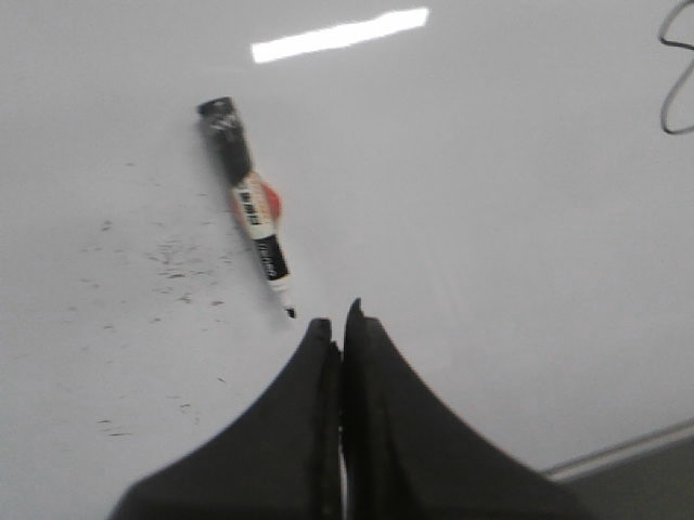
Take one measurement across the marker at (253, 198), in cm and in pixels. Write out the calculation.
Physical size ≈ 14.2 cm
Edges: (218, 98), (295, 315)
Size in pixels = √((295 − 218)² + (315 − 98)²) = 230 px
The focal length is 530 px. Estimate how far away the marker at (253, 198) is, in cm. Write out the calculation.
Distance from the camera = focal length × physical size / size in pixels = 530 × 14.2 / 230 = 32.7 cm
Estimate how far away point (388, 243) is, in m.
0.367
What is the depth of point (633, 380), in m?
0.438
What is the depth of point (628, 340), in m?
0.426
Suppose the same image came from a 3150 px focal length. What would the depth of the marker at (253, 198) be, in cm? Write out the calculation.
Distance from the camera = focal length × physical size / size in pixels = 3150 × 14.2 / 230 = 194.5 cm
